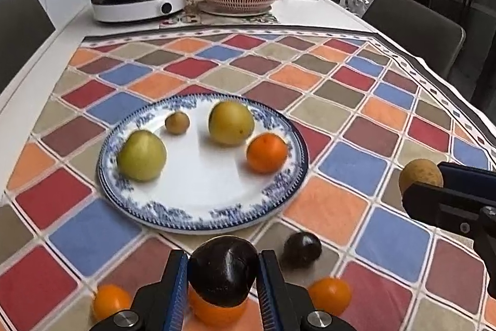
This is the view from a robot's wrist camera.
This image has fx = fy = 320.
narrower than 1.9 inches, the orange seen at [267, 152]?
yes
Distance between the orange seen at [267, 152] and the blue-rimmed plate seen at [206, 189] please
No need to be exact.
It's about 3 inches.
Compute the depth of the blue-rimmed plate in camera coordinates. No need to be exact.
12 inches from the camera.
